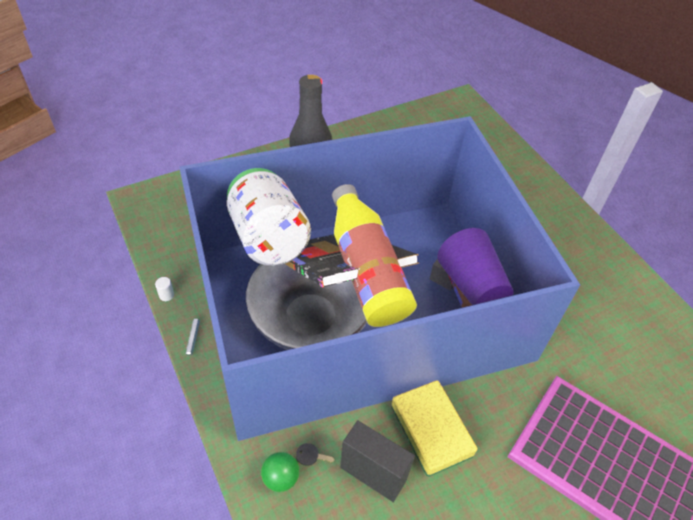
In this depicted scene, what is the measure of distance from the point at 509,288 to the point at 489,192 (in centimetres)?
17.5

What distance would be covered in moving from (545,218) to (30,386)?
149.8cm

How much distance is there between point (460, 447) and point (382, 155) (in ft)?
1.308

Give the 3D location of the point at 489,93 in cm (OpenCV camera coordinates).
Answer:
(61.2, -71.1, 272.4)

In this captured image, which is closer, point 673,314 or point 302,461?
point 302,461

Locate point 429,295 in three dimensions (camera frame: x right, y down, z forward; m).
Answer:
(0.117, 0.049, 0.900)

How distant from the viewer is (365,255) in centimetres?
71.3

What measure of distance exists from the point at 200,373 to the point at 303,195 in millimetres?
280

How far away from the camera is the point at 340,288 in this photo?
34.89 inches

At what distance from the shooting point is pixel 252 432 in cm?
75.3

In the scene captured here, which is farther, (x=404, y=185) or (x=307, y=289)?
(x=404, y=185)

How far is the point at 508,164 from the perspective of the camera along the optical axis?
3.544ft

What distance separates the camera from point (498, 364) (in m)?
0.815

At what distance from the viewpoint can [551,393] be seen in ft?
2.624

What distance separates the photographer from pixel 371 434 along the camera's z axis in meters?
0.689

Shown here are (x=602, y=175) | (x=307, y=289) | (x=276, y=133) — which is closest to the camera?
(x=307, y=289)

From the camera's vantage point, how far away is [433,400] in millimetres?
774
